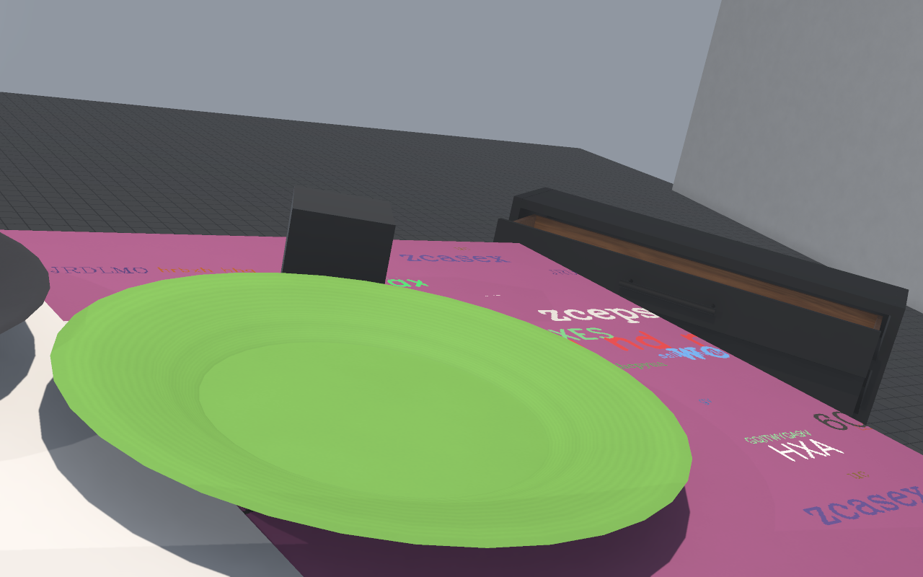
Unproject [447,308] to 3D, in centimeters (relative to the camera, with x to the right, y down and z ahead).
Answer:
(-0.5, 0.7, 36.2)

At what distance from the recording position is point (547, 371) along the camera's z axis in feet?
1.08

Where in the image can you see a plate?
(371, 410)

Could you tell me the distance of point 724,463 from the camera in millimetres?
316

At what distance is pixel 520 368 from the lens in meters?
0.33

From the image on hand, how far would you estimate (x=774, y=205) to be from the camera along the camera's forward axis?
477.3 centimetres

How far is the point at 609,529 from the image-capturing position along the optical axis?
231 mm

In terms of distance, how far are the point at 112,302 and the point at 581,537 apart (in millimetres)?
154

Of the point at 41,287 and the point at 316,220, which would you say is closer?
the point at 41,287

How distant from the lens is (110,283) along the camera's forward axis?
14.10 inches

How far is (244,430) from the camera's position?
0.864 feet

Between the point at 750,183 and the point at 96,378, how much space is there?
493.0 cm

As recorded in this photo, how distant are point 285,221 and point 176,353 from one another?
311.4 centimetres

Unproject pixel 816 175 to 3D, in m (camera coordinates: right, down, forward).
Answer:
(1.522, -0.484, 4.531)

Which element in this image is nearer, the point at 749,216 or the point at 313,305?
the point at 313,305

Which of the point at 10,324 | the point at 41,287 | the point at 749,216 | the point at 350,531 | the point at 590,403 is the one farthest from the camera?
the point at 749,216

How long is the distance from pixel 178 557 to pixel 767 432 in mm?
208

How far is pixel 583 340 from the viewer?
402 mm
